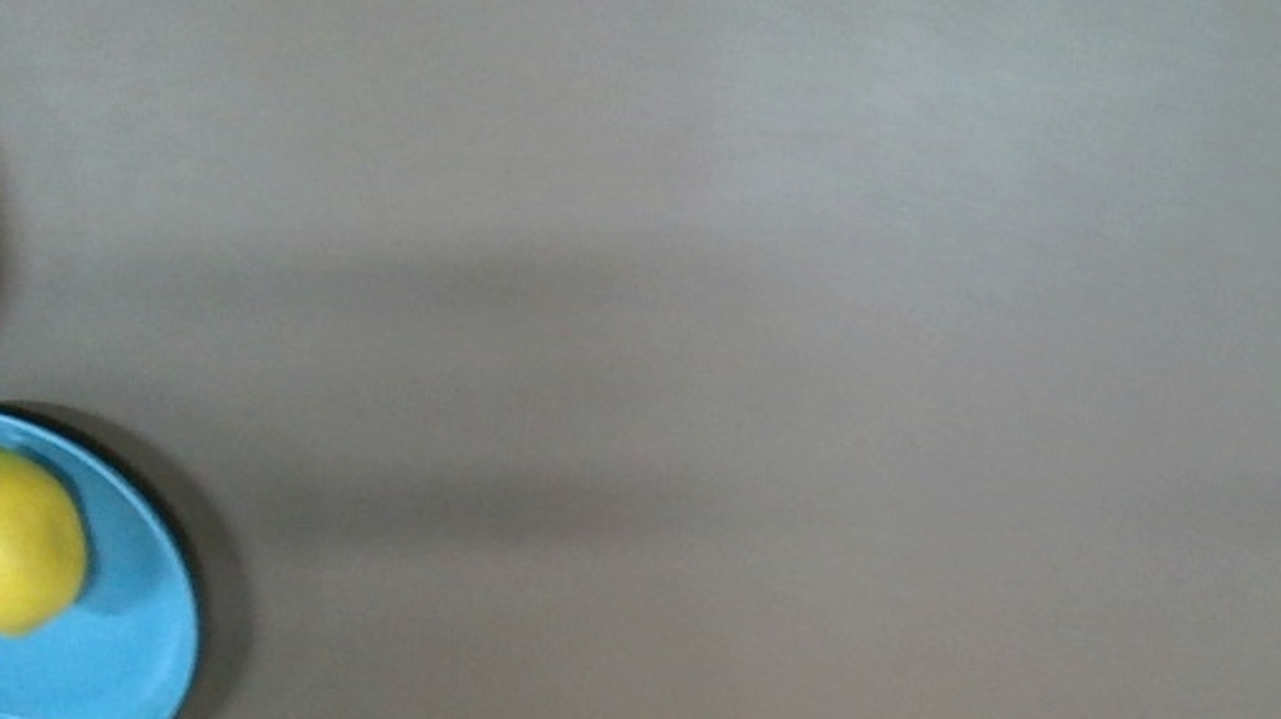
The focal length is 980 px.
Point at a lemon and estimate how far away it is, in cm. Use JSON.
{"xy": [6, 543], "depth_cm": 43.2}
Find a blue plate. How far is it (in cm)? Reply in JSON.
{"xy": [56, 702], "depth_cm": 50.7}
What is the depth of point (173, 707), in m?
0.49
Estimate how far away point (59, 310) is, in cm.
44.9
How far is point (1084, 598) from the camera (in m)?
0.50
